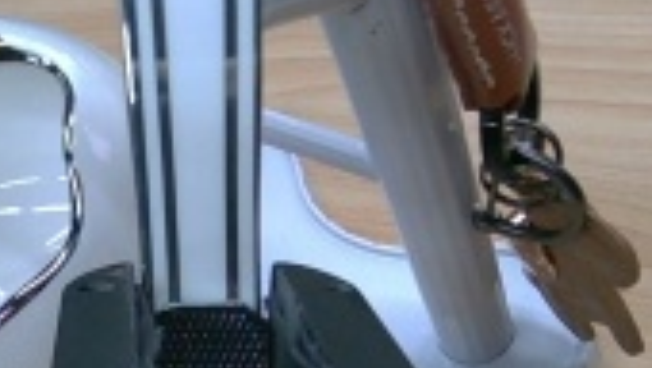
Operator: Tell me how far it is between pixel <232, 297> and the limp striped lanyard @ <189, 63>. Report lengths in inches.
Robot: 1.1 inches
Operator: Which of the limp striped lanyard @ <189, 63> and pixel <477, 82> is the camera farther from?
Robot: pixel <477, 82>
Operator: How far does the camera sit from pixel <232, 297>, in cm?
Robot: 9.6 centimeters
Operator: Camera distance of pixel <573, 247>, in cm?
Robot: 18.7 centimeters
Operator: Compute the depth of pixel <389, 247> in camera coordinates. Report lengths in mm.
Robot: 266 millimeters
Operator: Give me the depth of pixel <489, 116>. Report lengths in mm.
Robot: 165 millimeters
